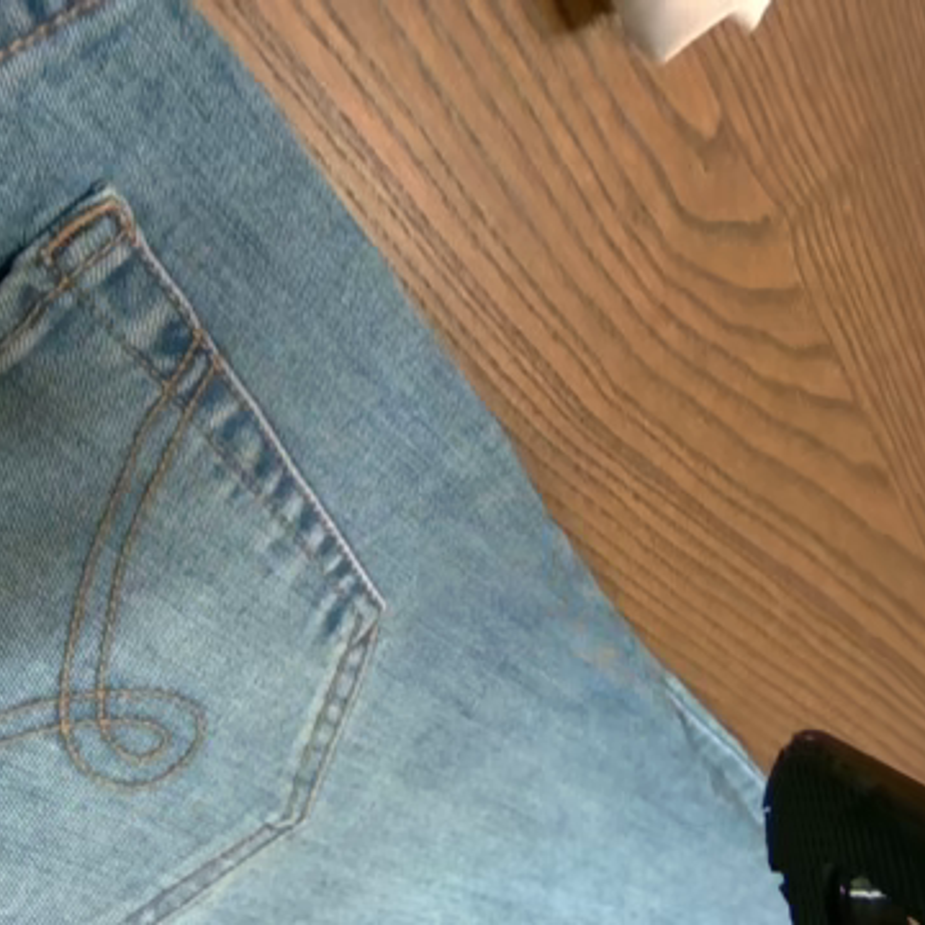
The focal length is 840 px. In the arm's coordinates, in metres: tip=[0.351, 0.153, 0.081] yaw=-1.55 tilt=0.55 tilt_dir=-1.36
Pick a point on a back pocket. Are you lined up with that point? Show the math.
Back pocket: at (44, 556)
Going straight down, the gripper lands at: (141, 493)
Offset right in the image ≈ -0.020 m
Offset up in the image ≈ -0.010 m
Image right, in the arm's axes = (cos(yaw), sin(yaw)) = (cos(-1.55), sin(-1.55)) = (0.021, -1.000)
Image up, in the arm's axes = (-sin(yaw), cos(yaw)) = (1.000, 0.021)
Move = offset right × image right + offset up × image up = -0.020 × (0.021, -1.000) + (-0.010) × (1.000, 0.021) = (-0.010, 0.020) m
Goal = tip + move = (0.351, 0.153) + (-0.010, 0.020) = (0.341, 0.173) m
Length of the move = √((-0.010)² + 0.020²) = 0.022 m
Lined up (within 0.02 m)? 0.022 ≥ 0.02, so no
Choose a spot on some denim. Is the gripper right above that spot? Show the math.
Denim: at (37, 461)
Going straight down, the gripper lands at: (141, 493)
Offset right in the image ≈ -0.019 m
Offset up in the image ≈ 0.010 m
Image right, in the arm's axes = (cos(yaw), sin(yaw)) = (cos(-1.55), sin(-1.55)) = (0.021, -1.000)
Image up, in the arm's axes = (-sin(yaw), cos(yaw)) = (1.000, 0.021)
Move = offset right × image right + offset up × image up = -0.019 × (0.021, -1.000) + 0.010 × (1.000, 0.021) = (0.010, 0.019) m
Goal = tip + move = (0.351, 0.153) + (0.010, 0.019) = (0.361, 0.172) m
Length of the move = √(0.010² + 0.019²) = 0.021 m
Lined up (within 0.02 m)? 0.021 ≥ 0.02, so no
